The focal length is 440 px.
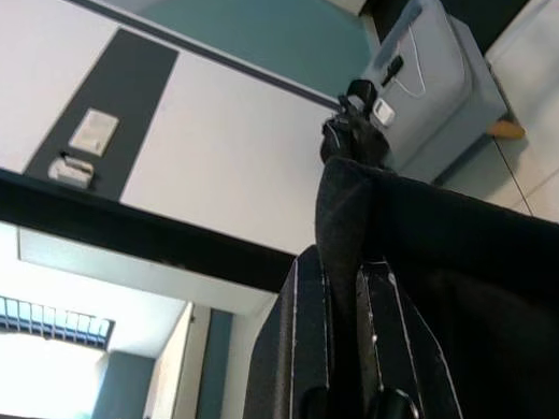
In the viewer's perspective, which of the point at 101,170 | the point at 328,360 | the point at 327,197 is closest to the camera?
the point at 328,360

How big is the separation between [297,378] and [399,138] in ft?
3.643

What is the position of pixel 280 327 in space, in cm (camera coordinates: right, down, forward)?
(0.0, 2.0, 7.4)

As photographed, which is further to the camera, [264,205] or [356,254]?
[264,205]

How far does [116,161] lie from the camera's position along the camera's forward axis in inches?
42.45

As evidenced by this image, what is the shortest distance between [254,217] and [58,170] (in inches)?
18.29

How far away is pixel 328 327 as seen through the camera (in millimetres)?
69

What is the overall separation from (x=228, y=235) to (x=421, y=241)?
966mm

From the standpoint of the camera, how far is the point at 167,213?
1028 millimetres

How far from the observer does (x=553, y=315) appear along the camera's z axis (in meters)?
0.108

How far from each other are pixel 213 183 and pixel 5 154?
1.540ft

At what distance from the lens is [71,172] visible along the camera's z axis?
3.322 ft

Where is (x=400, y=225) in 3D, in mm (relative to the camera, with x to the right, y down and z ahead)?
(28, 4, 100)

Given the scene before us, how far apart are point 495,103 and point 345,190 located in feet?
3.593

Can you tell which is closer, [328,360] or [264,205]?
[328,360]

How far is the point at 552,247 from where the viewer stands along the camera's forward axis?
10.7 centimetres

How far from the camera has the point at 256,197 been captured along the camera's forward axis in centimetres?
115.4

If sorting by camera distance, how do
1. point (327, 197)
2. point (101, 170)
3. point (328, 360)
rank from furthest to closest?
1. point (101, 170)
2. point (327, 197)
3. point (328, 360)

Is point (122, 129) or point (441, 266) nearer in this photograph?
point (441, 266)

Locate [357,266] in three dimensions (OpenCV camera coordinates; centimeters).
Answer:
(1.5, 1.1, 8.2)

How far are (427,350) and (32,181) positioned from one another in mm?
1090

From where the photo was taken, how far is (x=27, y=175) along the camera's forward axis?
3.245 feet

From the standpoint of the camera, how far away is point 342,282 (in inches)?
3.13
